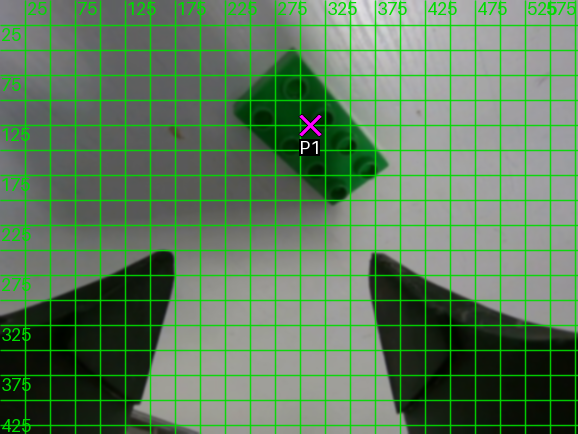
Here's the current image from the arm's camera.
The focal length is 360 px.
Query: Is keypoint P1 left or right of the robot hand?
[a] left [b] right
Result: b
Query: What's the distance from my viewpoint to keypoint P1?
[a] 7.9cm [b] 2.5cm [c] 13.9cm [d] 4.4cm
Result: c
